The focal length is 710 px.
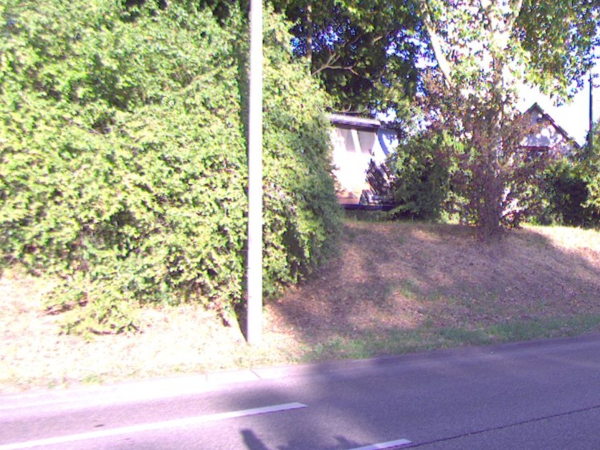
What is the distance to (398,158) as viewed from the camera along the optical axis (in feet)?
74.7

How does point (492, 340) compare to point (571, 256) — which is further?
point (571, 256)

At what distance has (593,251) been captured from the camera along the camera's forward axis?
67.1 ft

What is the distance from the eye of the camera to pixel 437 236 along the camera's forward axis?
61.2 feet

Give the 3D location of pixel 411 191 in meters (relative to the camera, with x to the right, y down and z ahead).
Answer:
(3.67, -1.07, 23.44)

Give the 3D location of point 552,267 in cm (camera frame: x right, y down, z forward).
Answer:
(668, 106, 1809)

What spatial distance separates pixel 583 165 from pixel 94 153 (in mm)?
23332

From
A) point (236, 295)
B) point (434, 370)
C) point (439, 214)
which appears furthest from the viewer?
point (439, 214)

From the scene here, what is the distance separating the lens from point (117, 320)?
1097 cm

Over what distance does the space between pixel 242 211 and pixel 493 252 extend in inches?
357

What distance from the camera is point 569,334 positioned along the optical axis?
12.2m

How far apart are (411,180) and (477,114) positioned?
4.86 m

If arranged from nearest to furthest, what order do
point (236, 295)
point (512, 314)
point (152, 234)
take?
point (152, 234), point (236, 295), point (512, 314)

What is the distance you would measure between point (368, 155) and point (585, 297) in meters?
9.66

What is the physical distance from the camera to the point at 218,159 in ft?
37.6

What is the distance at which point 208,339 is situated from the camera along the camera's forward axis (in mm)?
11082

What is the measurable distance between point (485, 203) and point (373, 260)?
3.76m

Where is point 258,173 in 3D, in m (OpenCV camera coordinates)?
(-0.58, -0.74, 11.02)

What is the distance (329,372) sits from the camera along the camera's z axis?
9.32 meters

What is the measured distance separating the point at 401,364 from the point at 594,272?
11.1 metres

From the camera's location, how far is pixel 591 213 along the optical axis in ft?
94.7

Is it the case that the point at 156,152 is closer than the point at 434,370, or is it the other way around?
the point at 434,370

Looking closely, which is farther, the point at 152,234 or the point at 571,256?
the point at 571,256
